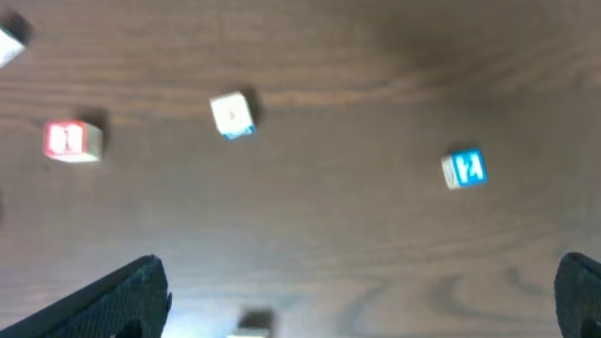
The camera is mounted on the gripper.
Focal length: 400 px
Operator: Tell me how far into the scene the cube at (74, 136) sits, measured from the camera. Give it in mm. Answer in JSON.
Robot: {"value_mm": 350}
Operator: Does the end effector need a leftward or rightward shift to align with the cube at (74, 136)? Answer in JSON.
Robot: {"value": "left"}
